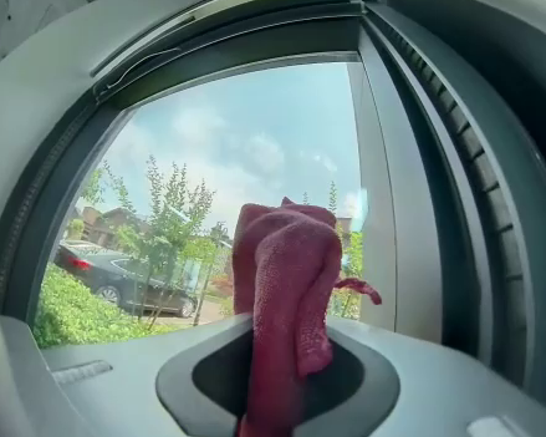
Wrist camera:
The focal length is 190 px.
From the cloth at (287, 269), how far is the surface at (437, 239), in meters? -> approx. 0.067 m
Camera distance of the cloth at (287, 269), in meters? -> approx. 0.083 m
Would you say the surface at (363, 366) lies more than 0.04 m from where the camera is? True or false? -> true
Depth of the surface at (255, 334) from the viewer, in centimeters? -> approx. 7.8 cm
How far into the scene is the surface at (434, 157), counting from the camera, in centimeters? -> approx. 7.2 cm
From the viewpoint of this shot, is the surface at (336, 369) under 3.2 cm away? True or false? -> false
